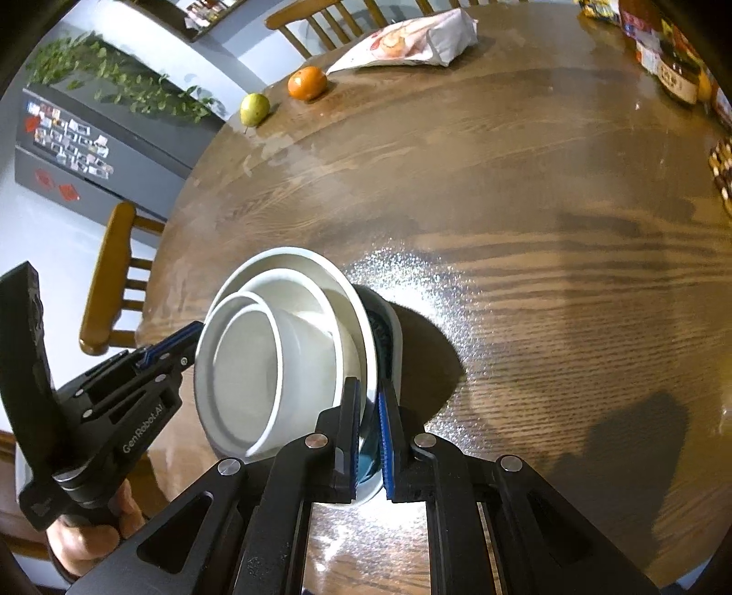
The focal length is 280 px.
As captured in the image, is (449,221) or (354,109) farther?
(354,109)

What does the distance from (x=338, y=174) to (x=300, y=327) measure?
189mm

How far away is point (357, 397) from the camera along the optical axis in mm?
108

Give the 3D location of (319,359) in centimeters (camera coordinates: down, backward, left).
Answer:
(2.1, -12.9, 2.1)

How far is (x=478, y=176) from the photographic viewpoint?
18.4 centimetres

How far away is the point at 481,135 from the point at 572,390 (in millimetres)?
207

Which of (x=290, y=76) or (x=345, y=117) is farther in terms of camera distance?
(x=290, y=76)

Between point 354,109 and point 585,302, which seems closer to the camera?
point 585,302

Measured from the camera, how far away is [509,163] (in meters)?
0.173

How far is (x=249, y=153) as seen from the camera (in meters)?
0.378

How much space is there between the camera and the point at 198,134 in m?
1.014

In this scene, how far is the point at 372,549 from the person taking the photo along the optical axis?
5.92 inches

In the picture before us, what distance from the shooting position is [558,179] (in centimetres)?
15.1

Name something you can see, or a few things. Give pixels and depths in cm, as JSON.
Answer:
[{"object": "large white plate", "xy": [293, 255], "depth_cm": 14.8}]

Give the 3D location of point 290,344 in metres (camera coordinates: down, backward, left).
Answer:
(0.014, -0.121, 0.032)

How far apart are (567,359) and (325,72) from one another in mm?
534

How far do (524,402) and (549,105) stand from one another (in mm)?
255

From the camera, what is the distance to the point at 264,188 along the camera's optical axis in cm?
31.7
